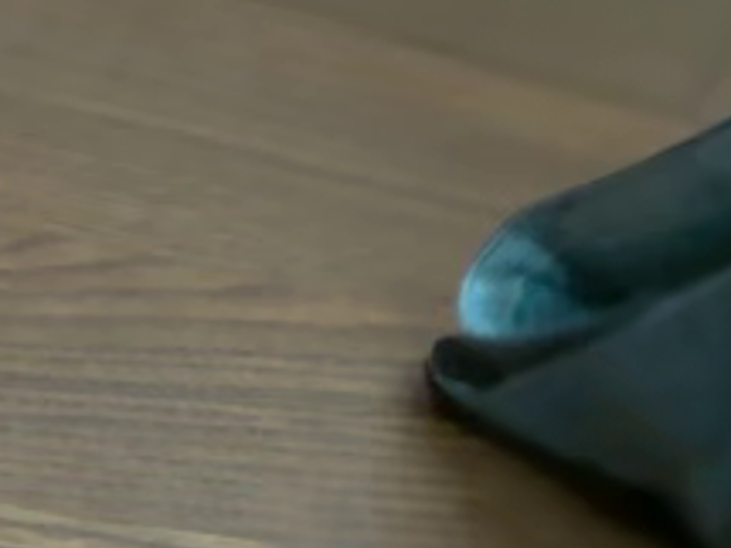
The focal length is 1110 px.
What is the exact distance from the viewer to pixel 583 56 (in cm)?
63.7

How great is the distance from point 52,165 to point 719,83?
0.42m

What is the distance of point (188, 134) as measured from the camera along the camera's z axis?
45.2cm

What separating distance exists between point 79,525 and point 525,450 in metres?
0.15

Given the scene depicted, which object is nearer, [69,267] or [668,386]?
[668,386]

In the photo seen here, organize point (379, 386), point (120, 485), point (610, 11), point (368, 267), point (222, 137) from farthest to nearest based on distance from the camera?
point (610, 11)
point (222, 137)
point (368, 267)
point (379, 386)
point (120, 485)

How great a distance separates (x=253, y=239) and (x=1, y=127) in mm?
104

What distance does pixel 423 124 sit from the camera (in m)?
0.54

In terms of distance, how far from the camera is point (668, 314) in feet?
0.96

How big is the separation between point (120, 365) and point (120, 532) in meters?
0.06

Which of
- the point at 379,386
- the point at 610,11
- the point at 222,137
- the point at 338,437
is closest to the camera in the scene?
the point at 338,437

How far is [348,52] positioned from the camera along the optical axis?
0.58 m

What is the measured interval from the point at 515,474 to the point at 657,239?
93mm

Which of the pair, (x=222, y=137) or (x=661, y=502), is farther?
(x=222, y=137)

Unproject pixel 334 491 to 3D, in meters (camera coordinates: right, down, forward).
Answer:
(-0.009, 0.063, 0.320)

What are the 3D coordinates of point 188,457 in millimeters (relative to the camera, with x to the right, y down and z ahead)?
(-50, 52, 308)

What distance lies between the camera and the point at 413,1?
60.2 centimetres

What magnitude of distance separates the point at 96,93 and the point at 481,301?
19.4 centimetres

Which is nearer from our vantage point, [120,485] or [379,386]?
[120,485]

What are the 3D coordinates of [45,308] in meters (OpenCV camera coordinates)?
(-0.099, 0.011, 0.335)

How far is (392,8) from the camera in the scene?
23.73 inches

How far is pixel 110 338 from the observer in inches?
13.17

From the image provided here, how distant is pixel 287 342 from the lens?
1.200 ft
